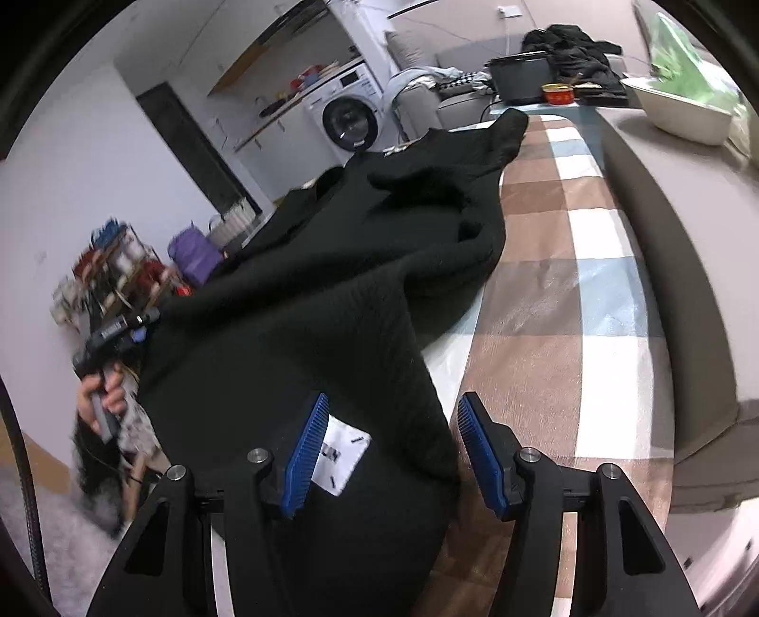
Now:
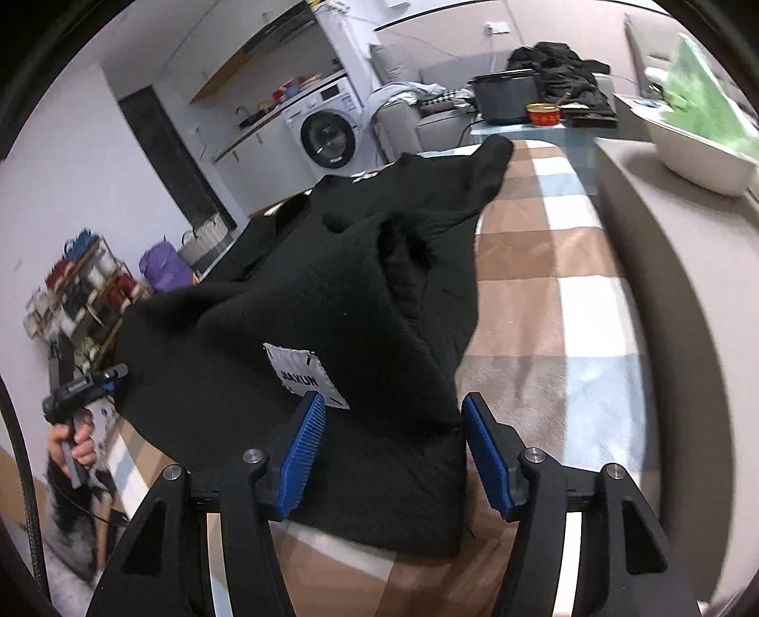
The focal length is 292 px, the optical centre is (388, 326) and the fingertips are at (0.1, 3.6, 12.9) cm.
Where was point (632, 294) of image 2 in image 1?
[628, 219]
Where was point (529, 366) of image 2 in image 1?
[548, 265]
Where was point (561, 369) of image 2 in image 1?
[574, 266]
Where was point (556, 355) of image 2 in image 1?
[568, 258]
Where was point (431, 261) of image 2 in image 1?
[465, 202]
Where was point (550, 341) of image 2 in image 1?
[563, 250]
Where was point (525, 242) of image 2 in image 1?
[540, 188]
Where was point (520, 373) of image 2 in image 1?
[541, 270]
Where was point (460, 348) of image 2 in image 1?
[492, 259]
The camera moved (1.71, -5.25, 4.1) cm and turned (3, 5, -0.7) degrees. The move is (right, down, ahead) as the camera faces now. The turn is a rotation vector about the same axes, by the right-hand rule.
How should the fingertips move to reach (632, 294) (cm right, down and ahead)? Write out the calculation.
Match in image 1: (628, 219)
Lens distortion: too large to triangulate
Estimated depth ≈ 14.0 cm
Right of the camera ≈ 16.0 cm
Down from the camera ≈ -2.1 cm
Offset = (right, down, depth) - fingertips = (16.0, -2.1, 14.0) - (0.1, 3.6, 12.9) = (15.9, -5.7, 1.1) cm
Between the fingers? no
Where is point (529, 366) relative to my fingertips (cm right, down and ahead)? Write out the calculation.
Match in image 1: (548, 265)
Lens distortion: too large to triangulate
Estimated depth ≈ 14.6 cm
Right of the camera ≈ 7.8 cm
Down from the camera ≈ 2.2 cm
Offset = (right, down, depth) - fingertips = (7.8, 2.2, 14.6) - (0.1, 3.6, 12.9) = (7.7, -1.4, 1.7) cm
Between the fingers? no
